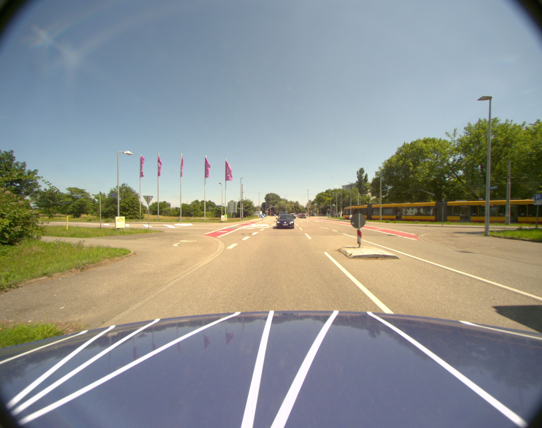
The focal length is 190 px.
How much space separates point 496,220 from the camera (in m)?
25.1

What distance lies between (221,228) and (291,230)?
25.0ft

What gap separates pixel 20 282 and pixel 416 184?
187 feet

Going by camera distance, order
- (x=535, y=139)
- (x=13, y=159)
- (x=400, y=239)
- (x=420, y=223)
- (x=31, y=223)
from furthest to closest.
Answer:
(x=535, y=139) > (x=420, y=223) > (x=13, y=159) > (x=400, y=239) > (x=31, y=223)

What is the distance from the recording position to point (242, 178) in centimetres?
3780

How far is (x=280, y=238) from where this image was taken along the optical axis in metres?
13.0

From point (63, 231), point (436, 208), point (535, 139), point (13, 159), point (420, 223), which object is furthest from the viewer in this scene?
point (535, 139)

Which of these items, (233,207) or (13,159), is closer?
(13,159)

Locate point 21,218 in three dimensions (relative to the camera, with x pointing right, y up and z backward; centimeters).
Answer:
(-1005, -9, -762)

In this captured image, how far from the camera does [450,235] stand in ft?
46.1

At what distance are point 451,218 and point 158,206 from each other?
46.1 metres

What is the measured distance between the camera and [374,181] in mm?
51641

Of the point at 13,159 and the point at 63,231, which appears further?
the point at 13,159

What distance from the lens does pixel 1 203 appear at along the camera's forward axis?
7393 mm

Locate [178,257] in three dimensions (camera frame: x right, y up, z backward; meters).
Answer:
(-3.57, -1.56, -7.23)

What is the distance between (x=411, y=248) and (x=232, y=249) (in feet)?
28.1

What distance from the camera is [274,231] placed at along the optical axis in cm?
1747

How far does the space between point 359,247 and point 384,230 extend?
36.2ft

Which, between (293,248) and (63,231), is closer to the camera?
(293,248)

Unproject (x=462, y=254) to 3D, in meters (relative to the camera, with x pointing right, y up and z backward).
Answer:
(8.08, -1.64, -8.09)

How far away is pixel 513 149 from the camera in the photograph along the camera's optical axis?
3105cm

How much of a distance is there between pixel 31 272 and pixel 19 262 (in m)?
1.69

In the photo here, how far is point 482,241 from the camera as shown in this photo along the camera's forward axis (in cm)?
1052
